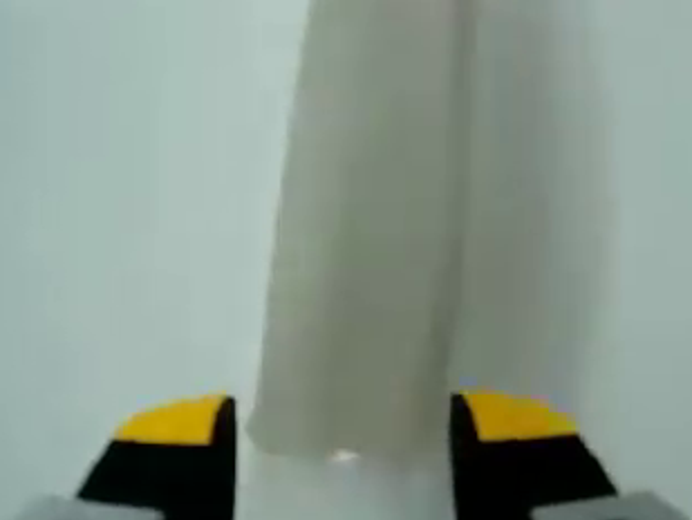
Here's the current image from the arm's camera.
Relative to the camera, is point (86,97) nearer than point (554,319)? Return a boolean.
False
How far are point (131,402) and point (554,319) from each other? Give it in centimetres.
About 16.4 cm
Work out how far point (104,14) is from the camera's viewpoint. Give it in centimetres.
About 18.4 cm
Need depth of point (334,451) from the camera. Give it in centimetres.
About 15.8 cm
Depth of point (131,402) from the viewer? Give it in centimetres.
About 17.0 cm
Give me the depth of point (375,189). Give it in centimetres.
About 15.6 cm
